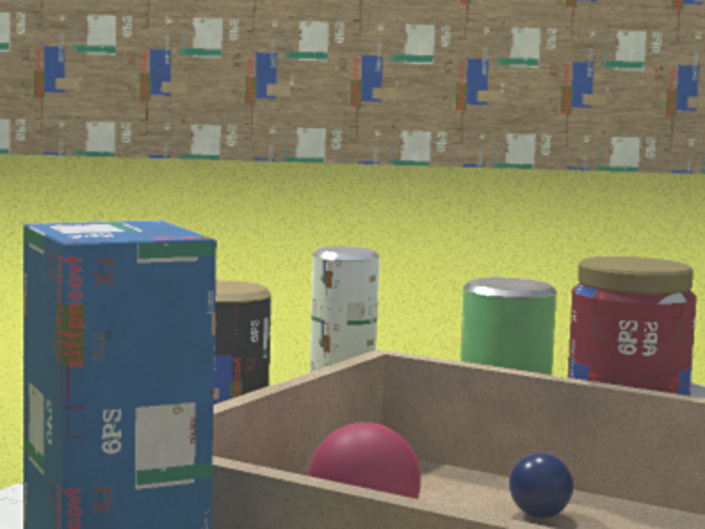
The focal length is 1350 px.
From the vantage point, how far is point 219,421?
79.0 cm

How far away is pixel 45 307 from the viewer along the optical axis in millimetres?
598

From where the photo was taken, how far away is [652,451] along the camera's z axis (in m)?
0.87

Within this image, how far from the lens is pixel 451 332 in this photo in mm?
1438

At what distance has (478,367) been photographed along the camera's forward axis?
3.045 ft

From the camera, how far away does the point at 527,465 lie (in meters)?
0.83

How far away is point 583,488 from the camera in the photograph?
897mm

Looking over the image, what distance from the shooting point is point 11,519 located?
782 mm

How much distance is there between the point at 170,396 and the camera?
0.60 metres
